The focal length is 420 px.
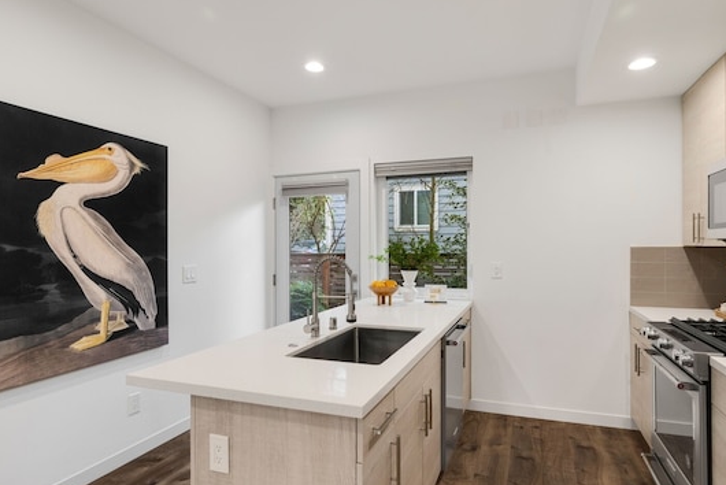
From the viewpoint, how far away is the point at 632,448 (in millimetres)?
2523

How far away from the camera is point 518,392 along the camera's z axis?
3078 millimetres

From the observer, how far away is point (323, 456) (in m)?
1.21

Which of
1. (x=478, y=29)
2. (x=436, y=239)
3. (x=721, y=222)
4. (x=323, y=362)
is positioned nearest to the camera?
(x=323, y=362)

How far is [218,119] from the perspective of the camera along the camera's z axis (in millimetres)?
3339

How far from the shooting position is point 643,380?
2434 mm

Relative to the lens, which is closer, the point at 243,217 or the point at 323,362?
the point at 323,362

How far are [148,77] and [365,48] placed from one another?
4.62 feet

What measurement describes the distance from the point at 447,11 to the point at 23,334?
2.71m

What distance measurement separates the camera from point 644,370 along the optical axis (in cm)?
241

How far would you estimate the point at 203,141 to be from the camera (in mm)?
3195

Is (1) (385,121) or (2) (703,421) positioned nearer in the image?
(2) (703,421)

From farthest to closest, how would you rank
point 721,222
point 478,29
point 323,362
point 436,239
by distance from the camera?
point 436,239 → point 478,29 → point 721,222 → point 323,362

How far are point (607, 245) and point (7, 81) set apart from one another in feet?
11.8

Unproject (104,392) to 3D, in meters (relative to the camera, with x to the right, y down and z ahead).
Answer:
(-1.47, 0.86, 2.47)

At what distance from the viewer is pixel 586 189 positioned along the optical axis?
9.59 feet

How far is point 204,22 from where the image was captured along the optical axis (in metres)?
2.50

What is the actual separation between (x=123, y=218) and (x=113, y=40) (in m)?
1.05

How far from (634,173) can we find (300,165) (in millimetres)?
2697

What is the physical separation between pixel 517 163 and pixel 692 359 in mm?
1859

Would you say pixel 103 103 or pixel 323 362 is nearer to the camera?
pixel 323 362

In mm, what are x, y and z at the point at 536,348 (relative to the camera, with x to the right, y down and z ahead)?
(1307, 799, 3039)

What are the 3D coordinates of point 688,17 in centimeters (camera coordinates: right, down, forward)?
(149, -103, 181)
